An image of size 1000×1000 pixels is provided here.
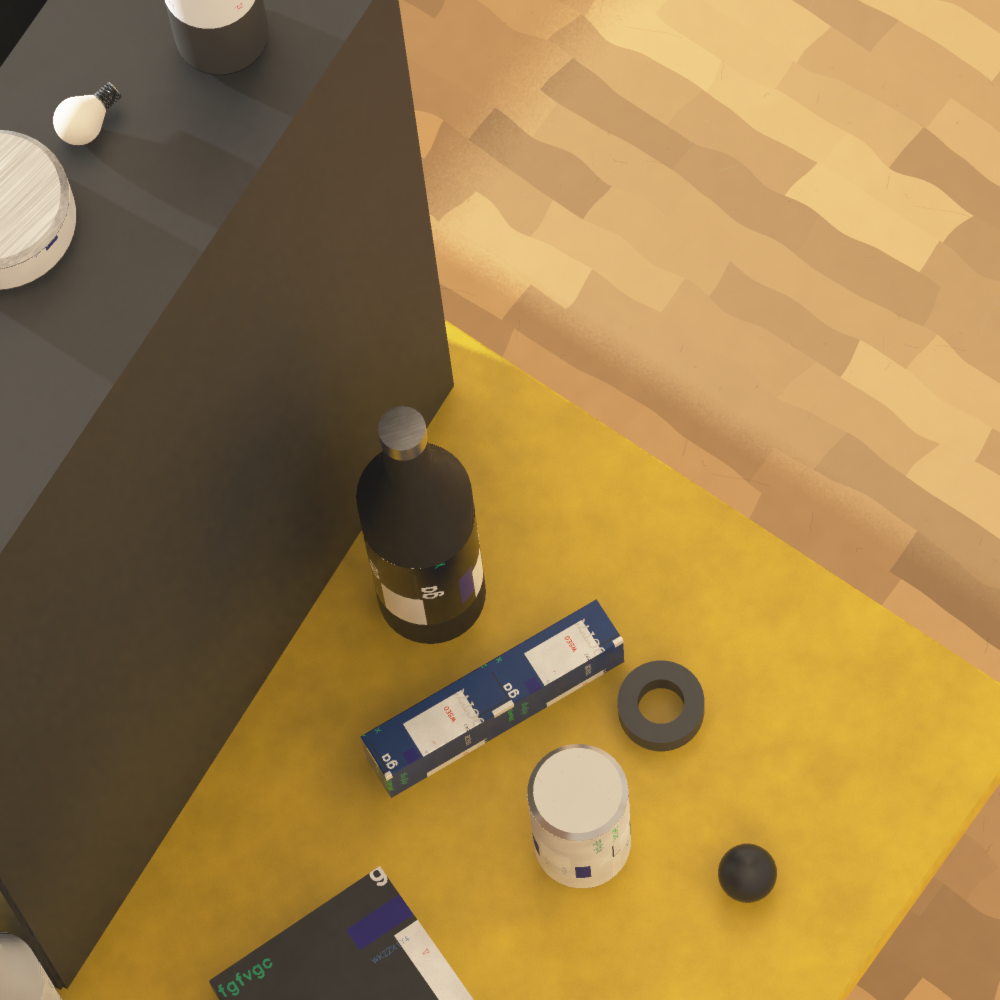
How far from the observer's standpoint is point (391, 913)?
2.602 m

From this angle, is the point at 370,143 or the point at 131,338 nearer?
the point at 131,338

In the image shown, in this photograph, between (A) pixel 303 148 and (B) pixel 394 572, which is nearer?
(A) pixel 303 148

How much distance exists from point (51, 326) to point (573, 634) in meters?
0.621

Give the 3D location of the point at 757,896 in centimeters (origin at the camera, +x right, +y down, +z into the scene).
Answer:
(17.2, 26.5, 259.6)

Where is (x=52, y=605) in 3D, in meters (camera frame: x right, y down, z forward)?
(-0.254, 0.060, 2.206)

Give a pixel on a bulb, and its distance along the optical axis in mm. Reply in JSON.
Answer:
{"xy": [84, 115], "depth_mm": 2152}

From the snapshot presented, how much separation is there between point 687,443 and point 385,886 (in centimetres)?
103.4

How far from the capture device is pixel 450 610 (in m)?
2.646

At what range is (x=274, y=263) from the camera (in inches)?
89.32

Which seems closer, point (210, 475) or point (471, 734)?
point (210, 475)

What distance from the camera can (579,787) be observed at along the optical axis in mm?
2529

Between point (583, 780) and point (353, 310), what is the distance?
1.129ft

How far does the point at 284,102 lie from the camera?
2.178 metres

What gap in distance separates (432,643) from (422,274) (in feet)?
0.933

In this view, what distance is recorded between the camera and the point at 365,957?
2.591m

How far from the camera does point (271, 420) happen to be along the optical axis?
7.917 feet

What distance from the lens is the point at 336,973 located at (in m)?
2.588
